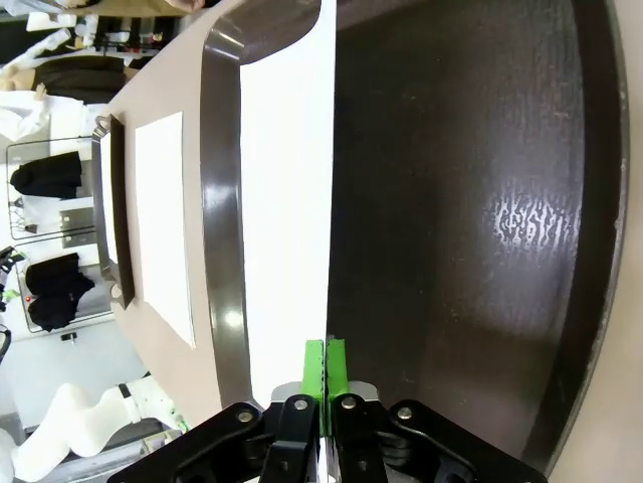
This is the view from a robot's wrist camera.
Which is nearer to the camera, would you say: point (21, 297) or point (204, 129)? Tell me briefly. Of point (21, 297) and point (204, 129), the one in front from the camera's view is point (204, 129).
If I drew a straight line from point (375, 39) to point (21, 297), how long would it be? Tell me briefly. The estimated distance from point (21, 297) to point (375, 39) is 5.439 meters.
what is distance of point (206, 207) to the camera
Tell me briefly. Point (206, 207) is at a depth of 0.288 meters.
